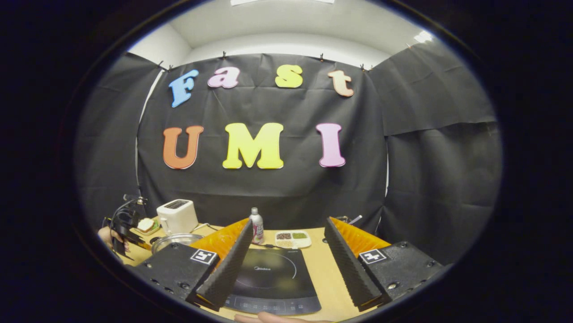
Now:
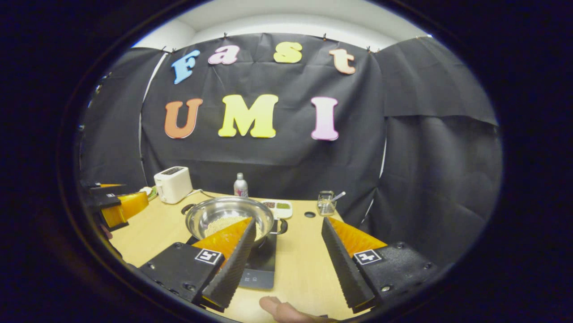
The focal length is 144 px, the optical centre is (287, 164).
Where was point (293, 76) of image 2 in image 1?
[296, 102]
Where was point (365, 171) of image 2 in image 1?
[372, 191]
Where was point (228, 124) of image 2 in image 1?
[232, 155]
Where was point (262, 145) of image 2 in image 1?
[269, 176]
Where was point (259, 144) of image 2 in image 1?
[267, 175]
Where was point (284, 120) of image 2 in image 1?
[291, 149]
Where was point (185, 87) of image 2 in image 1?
[183, 112]
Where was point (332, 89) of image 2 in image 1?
[334, 114]
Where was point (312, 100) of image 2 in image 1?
[317, 127]
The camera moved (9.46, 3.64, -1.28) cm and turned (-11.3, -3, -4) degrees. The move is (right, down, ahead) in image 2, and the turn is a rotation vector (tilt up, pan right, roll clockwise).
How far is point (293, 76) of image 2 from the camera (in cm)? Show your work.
Same point in image 1: (296, 102)
Lens distortion: too large to triangulate
Depth by eye ≈ 76.6 cm
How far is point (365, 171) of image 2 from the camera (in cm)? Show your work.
Same point in image 1: (372, 191)
Lens distortion: too large to triangulate
Depth by eye ≈ 84.1 cm
